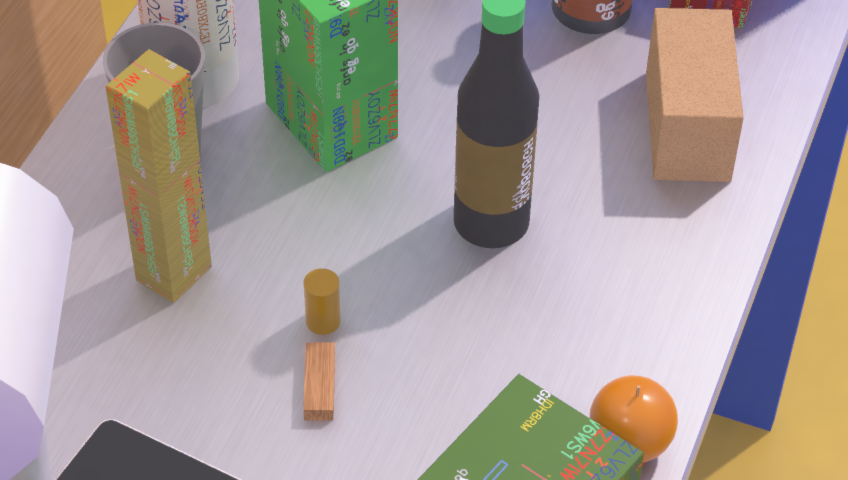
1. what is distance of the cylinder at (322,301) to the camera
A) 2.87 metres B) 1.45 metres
B) 1.45 metres
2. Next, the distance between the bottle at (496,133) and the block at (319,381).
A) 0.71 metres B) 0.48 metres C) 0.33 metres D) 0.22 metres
D) 0.22 metres
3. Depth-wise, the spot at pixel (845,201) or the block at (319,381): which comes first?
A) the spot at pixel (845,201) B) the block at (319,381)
B) the block at (319,381)
